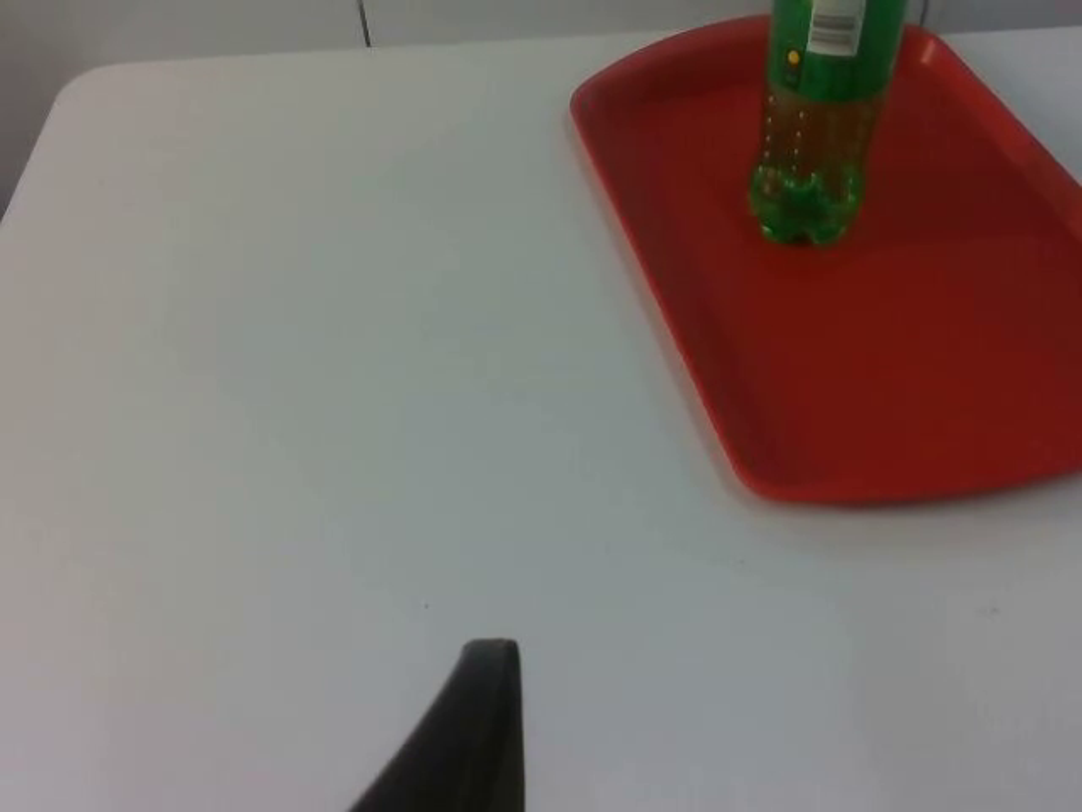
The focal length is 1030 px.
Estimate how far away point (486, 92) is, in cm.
70.0
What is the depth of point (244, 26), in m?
0.721
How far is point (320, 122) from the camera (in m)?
0.683
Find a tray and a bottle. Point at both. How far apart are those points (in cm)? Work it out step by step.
Tray: at (945, 389), depth ≈ 51.4 cm
Bottle: at (814, 126), depth ≈ 52.8 cm
Offset across the image ≈ 14.7 cm
Depth offset = 52.8 − 51.4 = 1.4 cm
Straight-line distance = √(offset across the image² + depth offset²) = √(14.7² + 1.4²) = 14.8 cm
